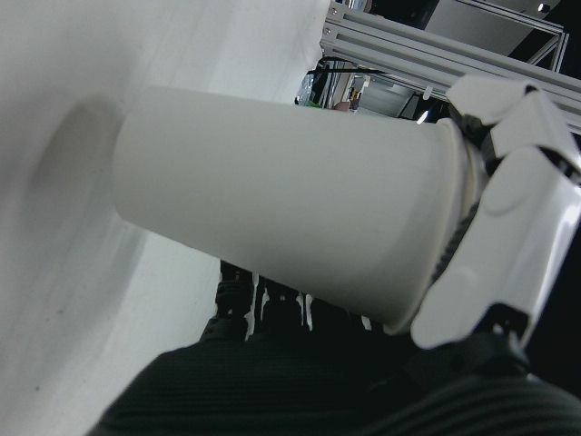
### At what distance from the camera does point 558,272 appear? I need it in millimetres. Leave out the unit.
82

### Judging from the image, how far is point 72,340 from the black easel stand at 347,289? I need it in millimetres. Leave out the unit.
Black easel stand not found.

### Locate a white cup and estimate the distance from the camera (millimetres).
282,226, 112 mm

